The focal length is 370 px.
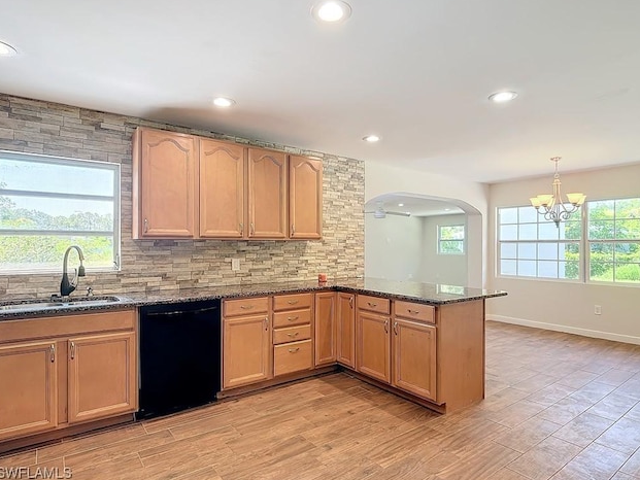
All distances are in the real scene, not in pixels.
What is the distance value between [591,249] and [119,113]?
6364mm

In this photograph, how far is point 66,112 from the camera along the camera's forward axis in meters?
3.02

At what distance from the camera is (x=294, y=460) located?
2296mm

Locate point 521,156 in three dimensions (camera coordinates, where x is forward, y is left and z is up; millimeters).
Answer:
(4600, -2492, 1035)

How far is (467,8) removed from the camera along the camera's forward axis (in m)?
1.74

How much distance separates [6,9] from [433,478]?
3255 millimetres

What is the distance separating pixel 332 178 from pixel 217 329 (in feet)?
7.70

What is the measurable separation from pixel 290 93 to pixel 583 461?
3082mm

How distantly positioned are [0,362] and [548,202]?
17.8ft

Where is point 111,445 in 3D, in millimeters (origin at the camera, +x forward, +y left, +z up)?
(2478, 1373, -1356)

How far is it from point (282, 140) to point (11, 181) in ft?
7.73

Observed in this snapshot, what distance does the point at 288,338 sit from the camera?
3545 mm

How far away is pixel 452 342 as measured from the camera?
2993 millimetres

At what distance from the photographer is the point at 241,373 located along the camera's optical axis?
128 inches

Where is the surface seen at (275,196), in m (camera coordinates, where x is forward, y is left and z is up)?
(3.78, 0.45, 0.44)

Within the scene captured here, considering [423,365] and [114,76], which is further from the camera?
[423,365]

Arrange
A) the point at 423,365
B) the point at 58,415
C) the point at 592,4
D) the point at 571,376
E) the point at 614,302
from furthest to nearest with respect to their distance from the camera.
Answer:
the point at 614,302 → the point at 571,376 → the point at 423,365 → the point at 58,415 → the point at 592,4

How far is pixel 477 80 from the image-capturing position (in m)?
2.52

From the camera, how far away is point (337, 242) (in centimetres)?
469

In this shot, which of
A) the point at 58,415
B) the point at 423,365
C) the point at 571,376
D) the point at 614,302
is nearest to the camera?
the point at 58,415

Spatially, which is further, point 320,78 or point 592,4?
point 320,78

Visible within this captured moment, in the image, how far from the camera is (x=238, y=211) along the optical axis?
3.53 m

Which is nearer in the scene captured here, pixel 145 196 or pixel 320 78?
pixel 320 78
